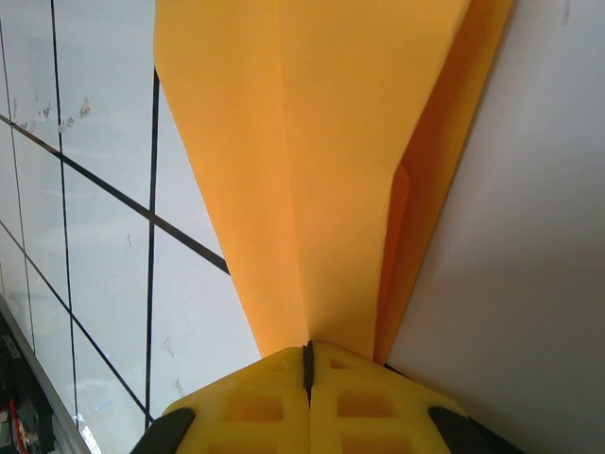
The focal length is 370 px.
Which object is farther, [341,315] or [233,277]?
[233,277]

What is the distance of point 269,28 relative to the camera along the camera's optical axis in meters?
0.081

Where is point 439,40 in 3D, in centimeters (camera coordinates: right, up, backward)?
(2.1, 3.0, -5.8)

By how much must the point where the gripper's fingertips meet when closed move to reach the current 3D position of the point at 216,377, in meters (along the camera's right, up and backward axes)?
(-0.032, -0.017, -0.037)

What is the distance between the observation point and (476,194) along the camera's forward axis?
0.064m

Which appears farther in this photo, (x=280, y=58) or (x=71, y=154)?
(x=71, y=154)

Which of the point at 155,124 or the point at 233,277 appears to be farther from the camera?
the point at 155,124

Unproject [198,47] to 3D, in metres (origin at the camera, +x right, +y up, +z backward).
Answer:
(-0.027, 0.048, -0.098)

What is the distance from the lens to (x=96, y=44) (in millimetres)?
151

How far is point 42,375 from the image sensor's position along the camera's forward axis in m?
0.325

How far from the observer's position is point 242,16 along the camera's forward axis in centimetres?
8.6

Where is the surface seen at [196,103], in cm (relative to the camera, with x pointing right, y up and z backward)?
(-2.9, 3.5, -10.3)

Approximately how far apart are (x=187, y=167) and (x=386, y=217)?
0.075 metres

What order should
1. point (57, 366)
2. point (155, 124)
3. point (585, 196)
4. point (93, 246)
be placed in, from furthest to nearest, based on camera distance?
point (57, 366) > point (93, 246) > point (155, 124) > point (585, 196)

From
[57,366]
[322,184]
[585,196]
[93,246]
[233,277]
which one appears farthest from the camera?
[57,366]

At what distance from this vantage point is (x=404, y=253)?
7.2cm

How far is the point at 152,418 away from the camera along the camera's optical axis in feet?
0.573

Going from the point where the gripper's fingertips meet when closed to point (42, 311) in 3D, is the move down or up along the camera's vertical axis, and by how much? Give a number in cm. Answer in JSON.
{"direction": "down", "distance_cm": 2.8}

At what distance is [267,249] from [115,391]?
0.164 meters

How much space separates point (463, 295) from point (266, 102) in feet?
0.193

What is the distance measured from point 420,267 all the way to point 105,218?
15.4 centimetres

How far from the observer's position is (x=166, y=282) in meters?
0.143

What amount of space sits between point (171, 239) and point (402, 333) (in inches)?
3.59

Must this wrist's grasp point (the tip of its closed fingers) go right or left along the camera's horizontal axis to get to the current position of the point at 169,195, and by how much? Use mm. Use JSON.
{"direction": "left", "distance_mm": 49}

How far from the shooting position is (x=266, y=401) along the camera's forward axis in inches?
2.80

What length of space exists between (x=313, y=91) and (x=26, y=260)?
314mm

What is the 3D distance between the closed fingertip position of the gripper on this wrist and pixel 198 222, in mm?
59
